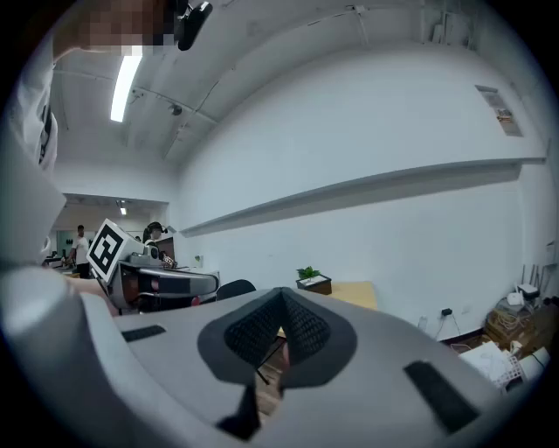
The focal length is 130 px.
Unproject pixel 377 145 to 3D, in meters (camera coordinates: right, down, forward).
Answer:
(0.665, -0.545, 0.721)

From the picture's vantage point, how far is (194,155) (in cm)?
218.4

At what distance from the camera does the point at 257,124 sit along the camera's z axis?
1304 mm

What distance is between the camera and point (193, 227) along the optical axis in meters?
2.17

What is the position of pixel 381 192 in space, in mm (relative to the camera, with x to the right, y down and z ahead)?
(739, -240, 837)

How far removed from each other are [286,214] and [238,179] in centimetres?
69.4

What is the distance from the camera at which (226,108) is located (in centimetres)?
153.7

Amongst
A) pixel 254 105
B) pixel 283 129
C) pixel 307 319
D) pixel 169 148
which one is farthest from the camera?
pixel 169 148

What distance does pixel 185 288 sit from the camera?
129mm

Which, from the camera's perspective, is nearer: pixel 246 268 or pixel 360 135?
pixel 360 135

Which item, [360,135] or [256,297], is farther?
[360,135]

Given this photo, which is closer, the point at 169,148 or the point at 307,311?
the point at 307,311

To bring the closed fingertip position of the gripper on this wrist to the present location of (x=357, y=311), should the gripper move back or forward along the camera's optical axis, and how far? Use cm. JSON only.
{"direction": "back", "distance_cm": 4.5}

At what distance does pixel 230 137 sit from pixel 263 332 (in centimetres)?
206.4

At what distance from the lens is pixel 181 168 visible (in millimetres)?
2594

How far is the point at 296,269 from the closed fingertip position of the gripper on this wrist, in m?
1.17

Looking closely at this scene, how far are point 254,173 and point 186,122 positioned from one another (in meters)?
1.70

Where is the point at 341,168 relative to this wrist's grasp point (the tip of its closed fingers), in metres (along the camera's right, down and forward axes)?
(0.430, -0.453, 0.755)

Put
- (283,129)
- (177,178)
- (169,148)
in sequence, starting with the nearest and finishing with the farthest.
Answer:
(283,129) < (169,148) < (177,178)

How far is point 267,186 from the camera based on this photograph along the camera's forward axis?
3.922 feet

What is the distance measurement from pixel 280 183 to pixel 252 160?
1.568ft

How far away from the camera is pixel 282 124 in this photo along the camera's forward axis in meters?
1.13

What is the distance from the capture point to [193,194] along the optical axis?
81.95 inches

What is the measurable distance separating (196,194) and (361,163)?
2326 millimetres

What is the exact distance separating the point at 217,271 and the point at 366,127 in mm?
2410

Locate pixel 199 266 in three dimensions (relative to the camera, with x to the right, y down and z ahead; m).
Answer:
(-1.486, 0.760, 2.109)

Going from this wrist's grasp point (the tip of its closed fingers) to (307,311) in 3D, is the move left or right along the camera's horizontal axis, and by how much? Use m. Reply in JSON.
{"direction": "right", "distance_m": 0.023}
